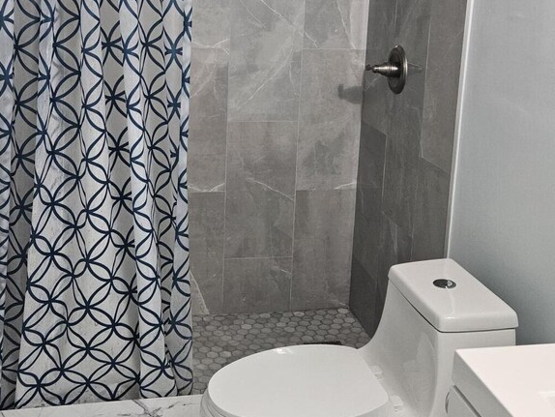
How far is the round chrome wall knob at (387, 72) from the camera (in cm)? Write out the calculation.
Endpoints: (366, 72), (403, 49)
Real span ≈ 15.5 cm
Span in the image = sqrt((403 - 366)^2 + (72 - 49)^2) = 44 px
Focal length ≈ 780 px
Distance = focal length * real span / span in the image = 780 * 15.5 / 44 = 274.8 cm
